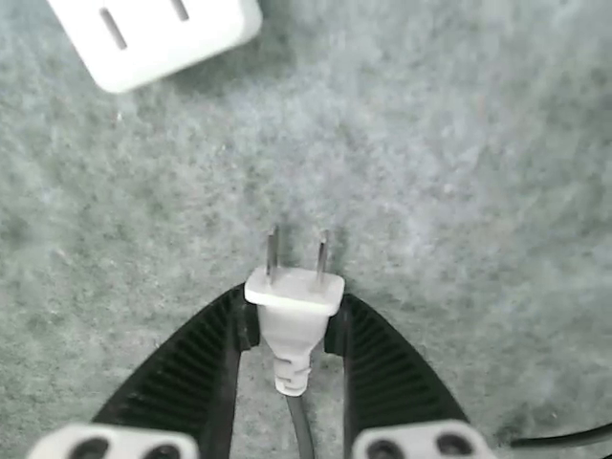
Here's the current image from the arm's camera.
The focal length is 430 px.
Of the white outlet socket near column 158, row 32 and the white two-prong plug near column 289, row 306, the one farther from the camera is the white two-prong plug.
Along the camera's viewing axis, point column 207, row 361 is 3.7 inches out.
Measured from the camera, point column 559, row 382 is 5.1 inches away.
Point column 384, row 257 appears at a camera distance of 4.5 inches.
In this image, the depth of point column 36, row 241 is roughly 4.8 inches.
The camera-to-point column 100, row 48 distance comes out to 3.0 inches.
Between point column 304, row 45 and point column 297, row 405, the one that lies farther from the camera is point column 297, row 405.
